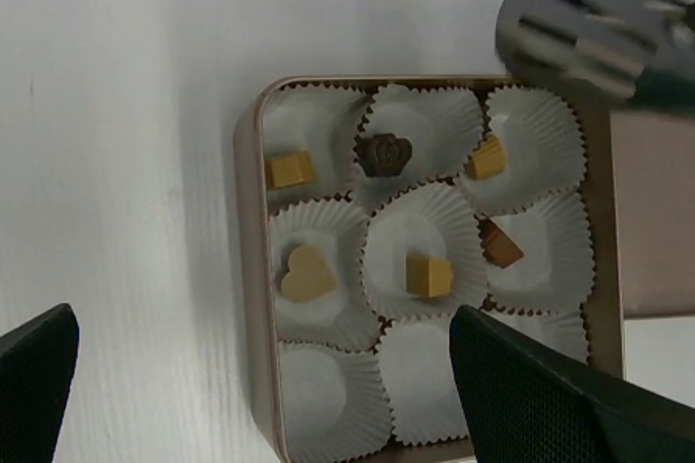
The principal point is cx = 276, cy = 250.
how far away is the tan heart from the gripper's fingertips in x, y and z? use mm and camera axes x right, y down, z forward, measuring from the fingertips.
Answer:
[20, -4, 163]
